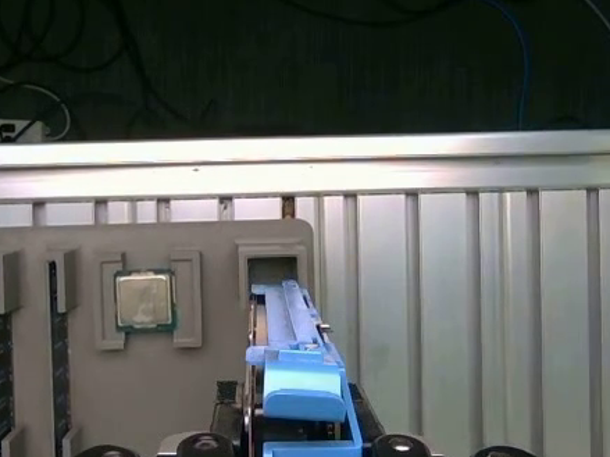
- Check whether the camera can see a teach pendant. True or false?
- false
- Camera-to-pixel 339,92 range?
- about 1204 millimeters
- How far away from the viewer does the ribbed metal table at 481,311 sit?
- about 374 millimeters
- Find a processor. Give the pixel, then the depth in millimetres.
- 147,300, 329 millimeters
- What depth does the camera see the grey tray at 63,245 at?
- about 330 millimeters
